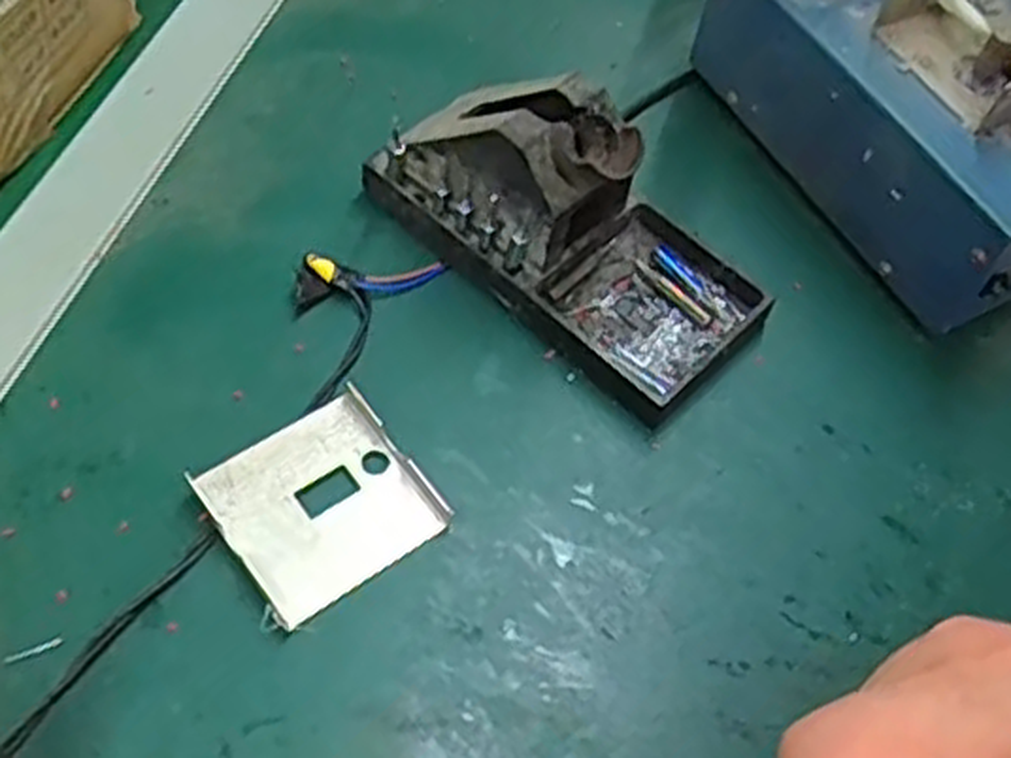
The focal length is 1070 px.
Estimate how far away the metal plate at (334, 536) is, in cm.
37.4
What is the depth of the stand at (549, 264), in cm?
41.7
